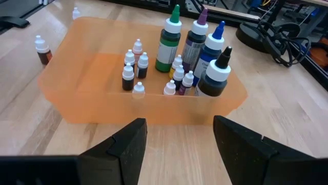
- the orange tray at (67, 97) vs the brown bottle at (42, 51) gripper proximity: The orange tray
